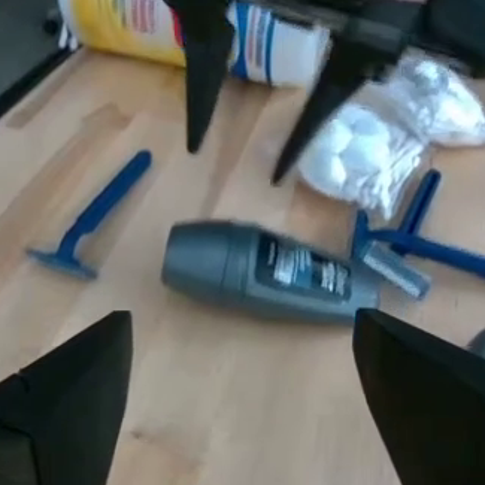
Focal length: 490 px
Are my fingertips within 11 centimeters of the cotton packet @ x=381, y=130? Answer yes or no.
No.

